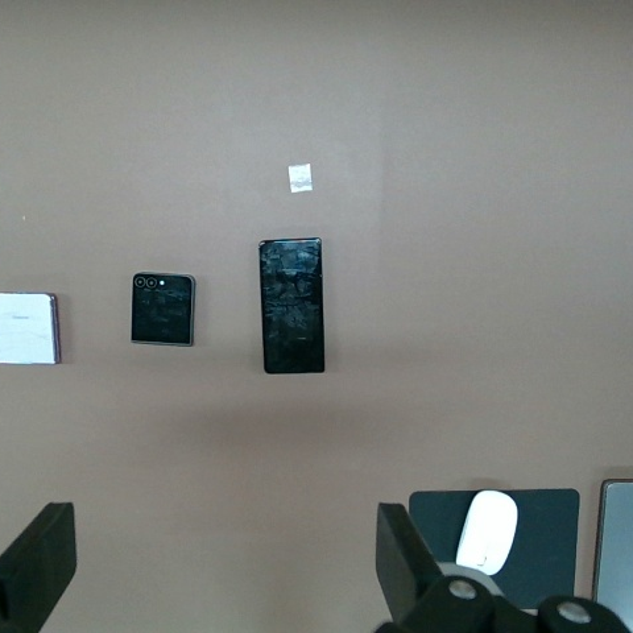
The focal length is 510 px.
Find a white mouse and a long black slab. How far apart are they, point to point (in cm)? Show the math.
White mouse: at (488, 530), depth: about 61.8 cm
Long black slab: at (293, 305), depth: about 59.5 cm
Gap across the image: about 36.4 cm
Depth gap = 61.8 - 59.5 = 2.3 cm
Total distance = sqrt(gap across the image^2 + depth gap^2) = sqrt(36.4^2 + 2.3^2) = 36.5 cm
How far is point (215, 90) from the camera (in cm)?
56.5
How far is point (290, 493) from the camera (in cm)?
64.0
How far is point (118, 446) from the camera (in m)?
0.641
